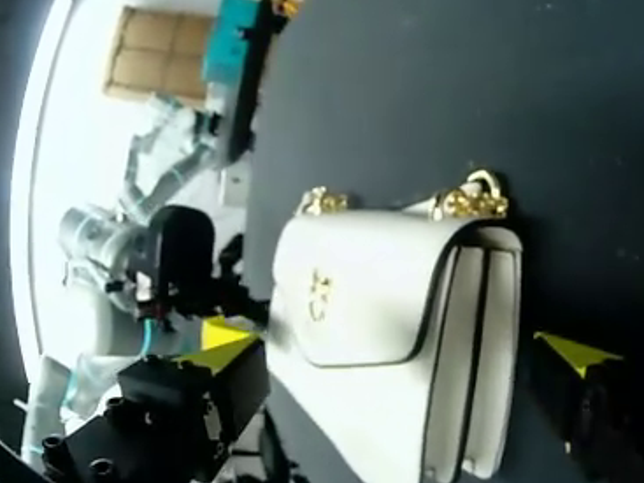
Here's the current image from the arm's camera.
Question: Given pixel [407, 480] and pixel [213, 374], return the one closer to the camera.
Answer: Going with pixel [213, 374].

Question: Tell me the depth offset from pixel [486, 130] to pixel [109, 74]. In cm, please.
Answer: Roughly 244 centimeters farther from the camera.

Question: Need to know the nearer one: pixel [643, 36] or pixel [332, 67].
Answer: The nearer one is pixel [643, 36].

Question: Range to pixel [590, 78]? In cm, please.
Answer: 11 centimeters or so.

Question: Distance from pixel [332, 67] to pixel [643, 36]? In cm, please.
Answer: Around 34 centimeters.

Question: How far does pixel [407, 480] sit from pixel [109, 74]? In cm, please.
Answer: The distance is about 345 centimeters.

